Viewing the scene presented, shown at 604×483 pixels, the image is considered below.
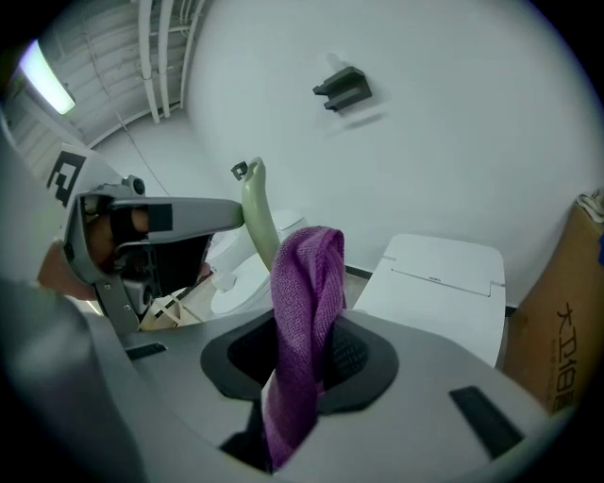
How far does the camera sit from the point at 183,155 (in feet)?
4.935

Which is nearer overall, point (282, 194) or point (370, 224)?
point (370, 224)

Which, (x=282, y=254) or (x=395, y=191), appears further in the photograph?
(x=395, y=191)

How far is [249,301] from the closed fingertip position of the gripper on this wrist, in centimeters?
58.8

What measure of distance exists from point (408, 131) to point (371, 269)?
0.728 m

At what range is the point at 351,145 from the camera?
0.478 metres

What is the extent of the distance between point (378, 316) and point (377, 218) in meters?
0.434

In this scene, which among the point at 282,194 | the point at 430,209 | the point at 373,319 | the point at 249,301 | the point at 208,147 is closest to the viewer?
the point at 373,319

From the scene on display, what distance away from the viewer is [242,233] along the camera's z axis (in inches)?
58.76

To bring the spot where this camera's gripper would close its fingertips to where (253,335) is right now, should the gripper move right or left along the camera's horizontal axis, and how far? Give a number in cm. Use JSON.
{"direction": "left", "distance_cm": 1.9}

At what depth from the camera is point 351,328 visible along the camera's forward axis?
2.73 inches

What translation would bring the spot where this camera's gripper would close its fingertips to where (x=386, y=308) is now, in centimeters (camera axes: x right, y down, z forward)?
(21.7, 11.9, 19.4)

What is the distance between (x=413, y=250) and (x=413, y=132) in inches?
14.57

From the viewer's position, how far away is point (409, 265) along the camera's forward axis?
356 millimetres

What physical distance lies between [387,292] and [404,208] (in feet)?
1.127

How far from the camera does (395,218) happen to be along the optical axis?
20.66 inches

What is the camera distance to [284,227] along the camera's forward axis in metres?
0.714

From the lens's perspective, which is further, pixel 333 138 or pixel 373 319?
pixel 333 138

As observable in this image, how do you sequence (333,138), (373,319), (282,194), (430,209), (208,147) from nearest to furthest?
(373,319) → (430,209) → (333,138) → (282,194) → (208,147)

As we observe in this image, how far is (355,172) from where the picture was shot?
538 mm

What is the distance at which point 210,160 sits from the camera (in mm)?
1685

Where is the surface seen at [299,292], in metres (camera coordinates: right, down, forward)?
(-0.001, 0.034, 0.084)

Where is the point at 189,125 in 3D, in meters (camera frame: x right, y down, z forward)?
(-1.634, -1.642, 1.430)

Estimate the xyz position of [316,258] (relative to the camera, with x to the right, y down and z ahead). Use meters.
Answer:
(0.010, 0.013, 0.087)

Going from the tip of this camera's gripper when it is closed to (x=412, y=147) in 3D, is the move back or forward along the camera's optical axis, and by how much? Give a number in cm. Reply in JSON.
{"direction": "forward", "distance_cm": 22.9}

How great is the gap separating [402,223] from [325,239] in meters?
0.583
